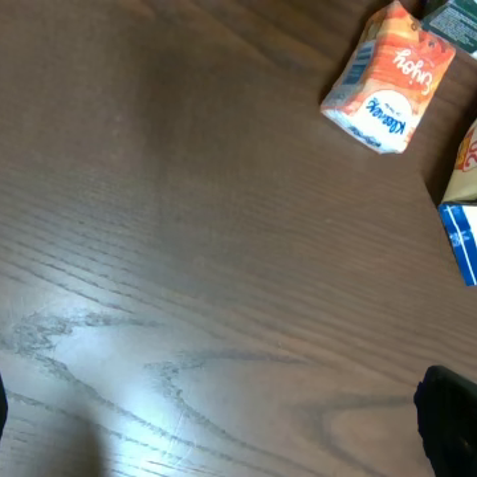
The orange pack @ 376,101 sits 21 centimetres from the gripper's fingertips.
